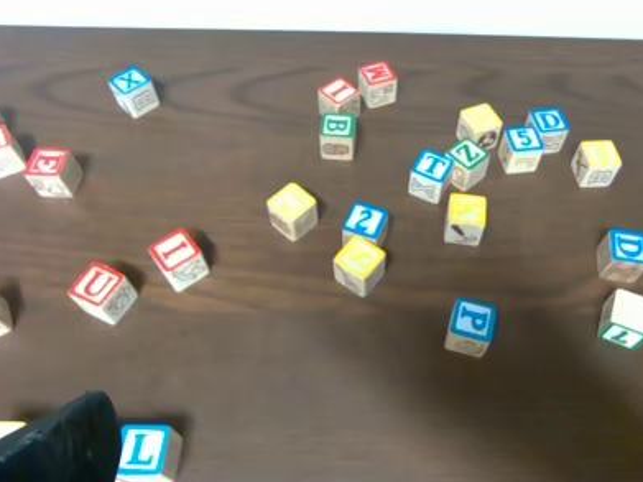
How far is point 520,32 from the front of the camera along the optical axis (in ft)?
1.932

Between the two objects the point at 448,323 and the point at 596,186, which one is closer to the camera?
the point at 448,323

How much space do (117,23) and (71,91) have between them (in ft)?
0.360

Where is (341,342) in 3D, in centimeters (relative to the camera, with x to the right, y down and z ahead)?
(1.6, 7.6, 40.1)

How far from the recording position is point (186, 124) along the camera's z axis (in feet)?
1.757

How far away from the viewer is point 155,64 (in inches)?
23.05

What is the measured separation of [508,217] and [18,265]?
40.8 centimetres

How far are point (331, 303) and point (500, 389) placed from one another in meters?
0.143

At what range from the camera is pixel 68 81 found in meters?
0.577

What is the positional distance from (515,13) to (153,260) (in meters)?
0.457

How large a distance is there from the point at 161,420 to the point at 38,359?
10.7cm

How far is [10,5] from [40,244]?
1.034 feet

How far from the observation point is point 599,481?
0.335 m

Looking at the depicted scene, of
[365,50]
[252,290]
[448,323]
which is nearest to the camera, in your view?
[448,323]

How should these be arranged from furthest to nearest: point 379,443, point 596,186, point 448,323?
1. point 596,186
2. point 448,323
3. point 379,443

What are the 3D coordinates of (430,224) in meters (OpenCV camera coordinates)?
(0.095, -0.014, 0.455)

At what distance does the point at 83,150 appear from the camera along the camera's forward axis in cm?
52.2

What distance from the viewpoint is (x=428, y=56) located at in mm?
577

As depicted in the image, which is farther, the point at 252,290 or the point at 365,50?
the point at 365,50

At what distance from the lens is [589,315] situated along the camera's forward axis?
15.76 inches

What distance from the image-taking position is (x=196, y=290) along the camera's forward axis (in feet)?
1.422

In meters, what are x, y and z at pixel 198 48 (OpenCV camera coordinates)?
(-0.131, -0.208, 0.599)

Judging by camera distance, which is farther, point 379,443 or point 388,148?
point 388,148
